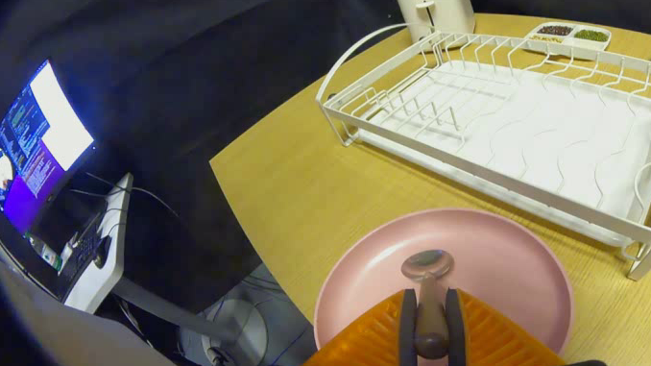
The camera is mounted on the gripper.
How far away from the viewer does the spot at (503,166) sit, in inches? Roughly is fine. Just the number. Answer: 11
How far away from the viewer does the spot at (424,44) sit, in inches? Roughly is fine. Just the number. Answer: 17
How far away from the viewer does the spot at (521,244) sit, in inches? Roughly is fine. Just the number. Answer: 8
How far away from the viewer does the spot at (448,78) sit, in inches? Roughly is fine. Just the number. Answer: 17
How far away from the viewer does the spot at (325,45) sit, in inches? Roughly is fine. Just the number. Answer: 40
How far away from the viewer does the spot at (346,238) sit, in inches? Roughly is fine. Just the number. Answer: 13
